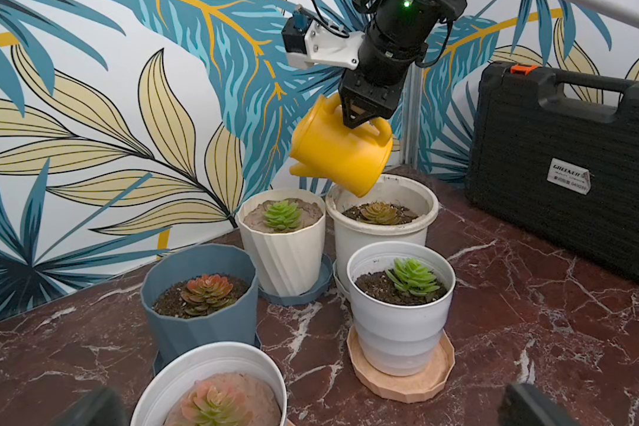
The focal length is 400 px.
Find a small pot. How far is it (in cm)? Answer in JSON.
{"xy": [400, 331], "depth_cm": 44.7}
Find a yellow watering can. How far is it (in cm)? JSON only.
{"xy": [336, 153], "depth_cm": 53.0}
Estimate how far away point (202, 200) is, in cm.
78.5
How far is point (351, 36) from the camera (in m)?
0.45
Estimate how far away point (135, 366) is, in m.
0.52
